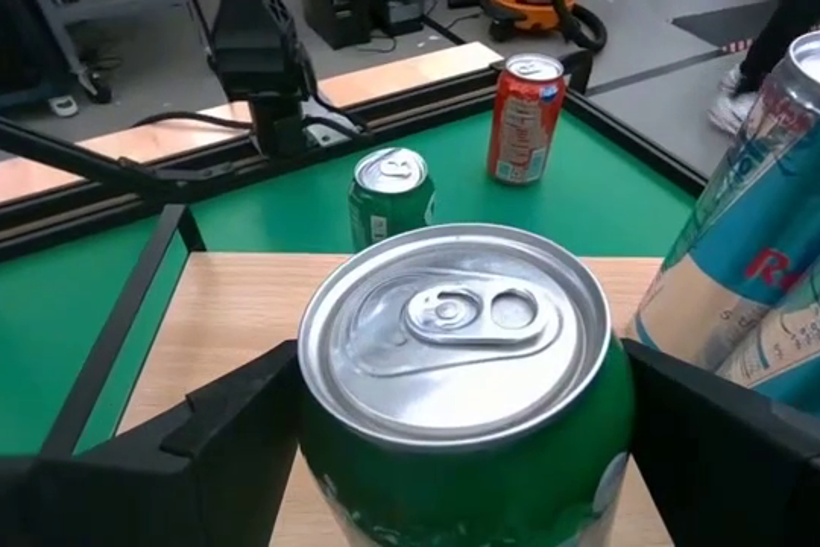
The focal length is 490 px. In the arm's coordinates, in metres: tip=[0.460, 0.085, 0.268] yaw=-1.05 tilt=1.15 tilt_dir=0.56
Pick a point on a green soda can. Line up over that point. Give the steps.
Green soda can: pixel (462, 379)
Where the gripper would land: (455, 359)
Error right in the picture ≈ 0.001 m
Error up in the picture ≈ -0.019 m
Picture right, in the arm's axes = (cos(yaw), sin(yaw)) = (cos(-1.05), sin(-1.05)) = (0.498, -0.867)
Picture up, in the arm's axes = (-sin(yaw), cos(yaw)) = (0.867, 0.498)
Move = error right × picture right + error up × picture up = 0.001 × (0.498, -0.867) + (-0.019) × (0.867, 0.498) = (-0.016, -0.010) m
Goal = tip + move = (0.460, 0.085) + (-0.016, -0.010) = (0.444, 0.075) m
Distance to move = √((-0.016)² + (-0.010)²) = 0.019 m
Lined up already (within 0.02 m)? 0.019 < 0.02, so yes
